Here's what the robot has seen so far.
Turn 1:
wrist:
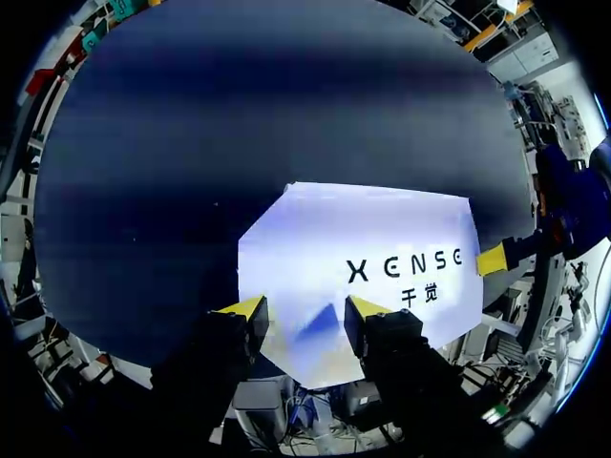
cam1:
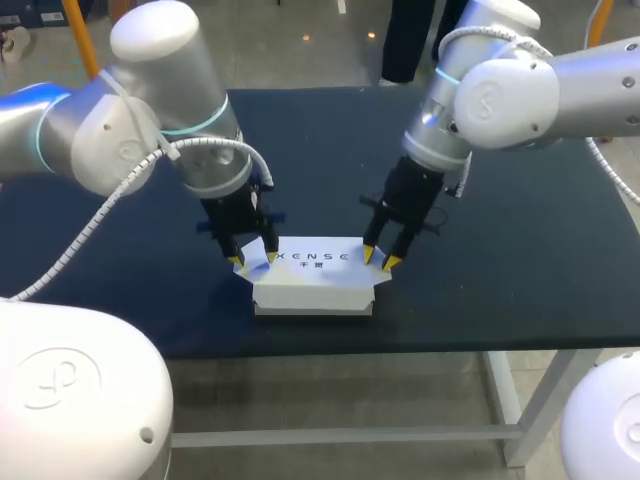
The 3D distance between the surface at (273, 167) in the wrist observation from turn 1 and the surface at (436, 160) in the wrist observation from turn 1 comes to 20.2 centimeters.
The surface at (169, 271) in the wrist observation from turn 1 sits 15.3 centimeters from the camera.
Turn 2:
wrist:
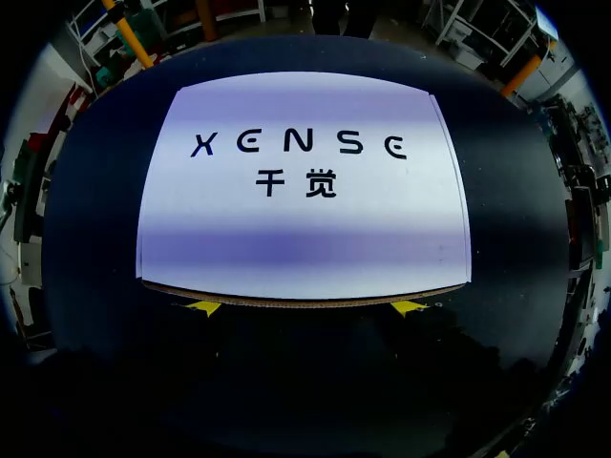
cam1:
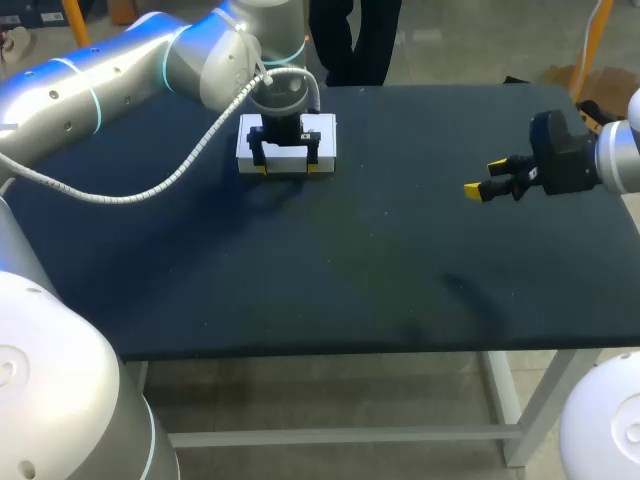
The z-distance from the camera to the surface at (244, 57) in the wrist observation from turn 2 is 16.2 centimeters.
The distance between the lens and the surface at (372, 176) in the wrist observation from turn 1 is 19.1 centimeters.
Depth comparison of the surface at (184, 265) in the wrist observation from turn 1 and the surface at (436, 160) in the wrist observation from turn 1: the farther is the surface at (436, 160) in the wrist observation from turn 1.
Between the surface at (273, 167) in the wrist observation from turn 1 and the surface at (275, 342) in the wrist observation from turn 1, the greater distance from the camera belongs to the surface at (273, 167) in the wrist observation from turn 1.
